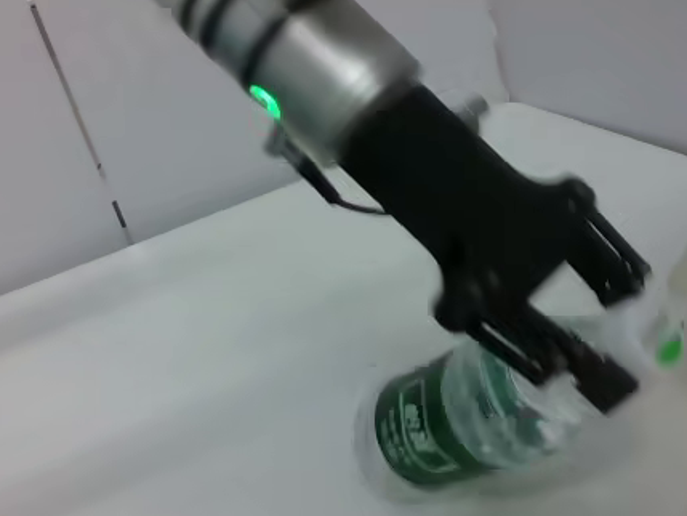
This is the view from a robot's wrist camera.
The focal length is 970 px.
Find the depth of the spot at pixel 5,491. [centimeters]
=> 59.1 cm
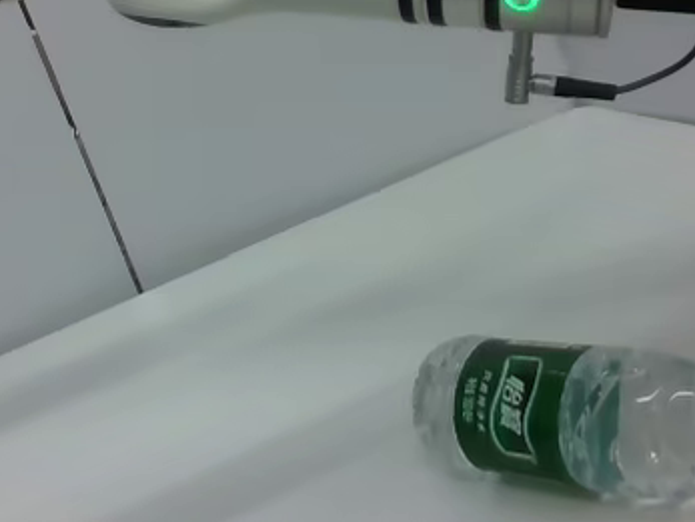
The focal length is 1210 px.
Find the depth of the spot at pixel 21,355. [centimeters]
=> 90.9 cm
